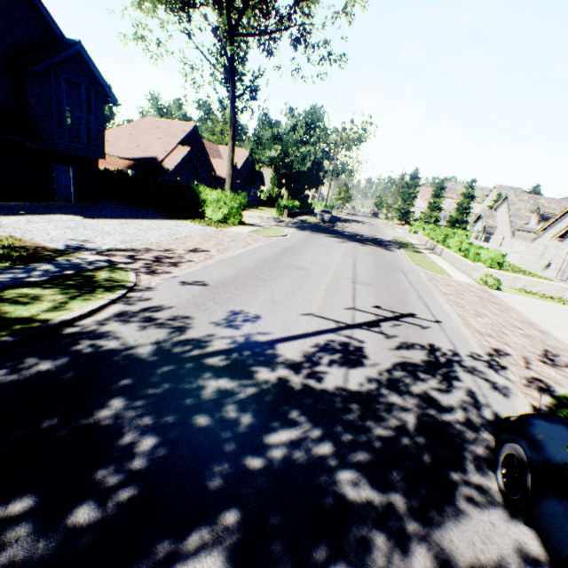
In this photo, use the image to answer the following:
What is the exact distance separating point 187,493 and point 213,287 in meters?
6.20

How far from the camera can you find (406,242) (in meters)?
30.3

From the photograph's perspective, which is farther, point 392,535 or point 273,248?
point 273,248

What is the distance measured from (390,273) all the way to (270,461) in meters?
12.9

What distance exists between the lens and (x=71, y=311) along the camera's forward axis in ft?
19.1

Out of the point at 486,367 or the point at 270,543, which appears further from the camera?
the point at 486,367

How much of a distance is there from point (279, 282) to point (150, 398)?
658 centimetres

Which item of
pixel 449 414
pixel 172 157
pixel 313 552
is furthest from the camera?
pixel 172 157

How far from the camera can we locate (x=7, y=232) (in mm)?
10375

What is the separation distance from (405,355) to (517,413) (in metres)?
2.18

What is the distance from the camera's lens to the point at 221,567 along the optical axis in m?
2.48

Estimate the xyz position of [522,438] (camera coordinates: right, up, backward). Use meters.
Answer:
(2.95, -1.91, -3.51)

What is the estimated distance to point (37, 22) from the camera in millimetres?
14844

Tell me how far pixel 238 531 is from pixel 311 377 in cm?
278

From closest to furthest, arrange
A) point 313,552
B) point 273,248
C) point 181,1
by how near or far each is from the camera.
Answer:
point 313,552 < point 273,248 < point 181,1

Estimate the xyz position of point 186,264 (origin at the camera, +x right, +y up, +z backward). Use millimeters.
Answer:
(-3531, 693, -10320)

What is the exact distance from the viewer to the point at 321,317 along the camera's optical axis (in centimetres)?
798

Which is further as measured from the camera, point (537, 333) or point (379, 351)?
point (537, 333)

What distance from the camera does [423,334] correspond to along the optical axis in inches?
317

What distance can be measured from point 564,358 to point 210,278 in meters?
10.8

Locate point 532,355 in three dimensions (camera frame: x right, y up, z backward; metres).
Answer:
(6.87, -1.98, -7.87)

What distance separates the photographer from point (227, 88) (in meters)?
20.2

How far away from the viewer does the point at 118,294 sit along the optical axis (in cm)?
696
